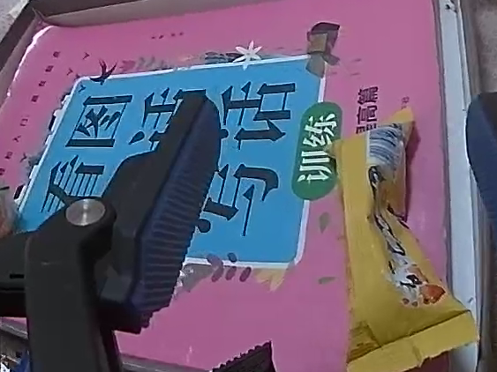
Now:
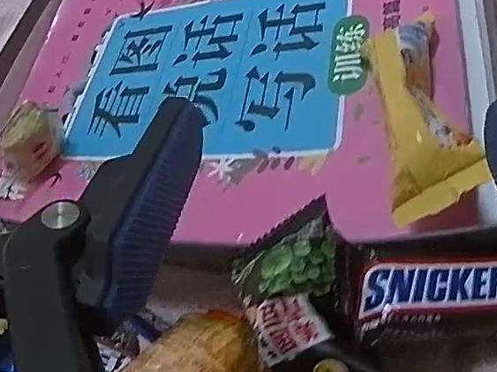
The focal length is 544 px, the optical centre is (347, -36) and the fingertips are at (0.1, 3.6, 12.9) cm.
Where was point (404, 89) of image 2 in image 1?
[369, 221]
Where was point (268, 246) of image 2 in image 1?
out of view
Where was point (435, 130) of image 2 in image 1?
[400, 280]
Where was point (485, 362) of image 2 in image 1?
out of view
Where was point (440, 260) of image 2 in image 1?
out of view
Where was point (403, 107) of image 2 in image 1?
[366, 242]
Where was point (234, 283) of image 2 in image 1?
out of view
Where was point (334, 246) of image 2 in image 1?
out of view
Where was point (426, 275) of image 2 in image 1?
out of view
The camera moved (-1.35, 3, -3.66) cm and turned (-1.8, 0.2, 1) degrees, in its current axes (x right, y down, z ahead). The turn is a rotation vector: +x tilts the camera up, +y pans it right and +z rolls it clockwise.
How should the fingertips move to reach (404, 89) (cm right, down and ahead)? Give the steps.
In image 1: (369, 221)
Lens distortion: too large to triangulate
Estimated depth ≈ 19.4 cm
Right of the camera ≈ 2.1 cm
Down from the camera ≈ 4.6 cm
From the fingertips = (right, down, depth) - fingertips = (2.1, 4.6, 19.4) - (0.1, 3.6, 12.9) = (2.0, 1.0, 6.5) cm
If I closed now, would that point be between the fingertips? no
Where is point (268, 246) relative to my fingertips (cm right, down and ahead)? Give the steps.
In image 1: out of view, so can't triangulate
Estimated depth ≈ 16.2 cm
Right of the camera ≈ -2.6 cm
Down from the camera ≈ 9.4 cm
From the fingertips = (right, down, depth) - fingertips = (-2.6, 9.4, 16.2) - (0.1, 3.6, 12.9) = (-2.7, 5.8, 3.3) cm
If I closed now, would that point be between the fingertips? no
